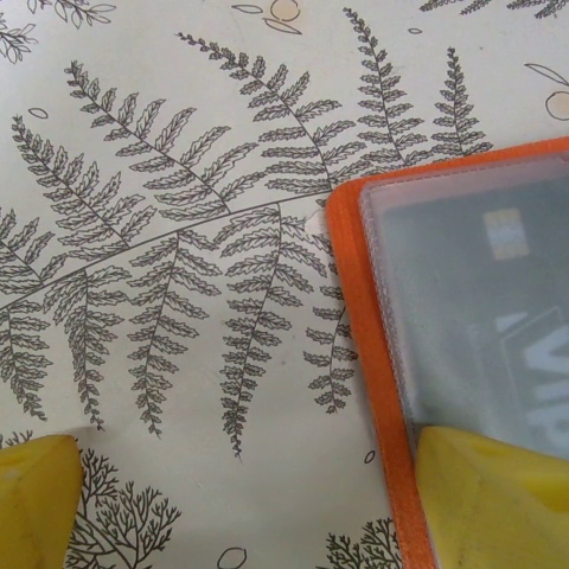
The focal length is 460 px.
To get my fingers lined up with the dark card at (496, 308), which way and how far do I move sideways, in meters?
It's 0.053 m right.

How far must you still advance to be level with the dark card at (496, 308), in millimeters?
Something like 18 mm.

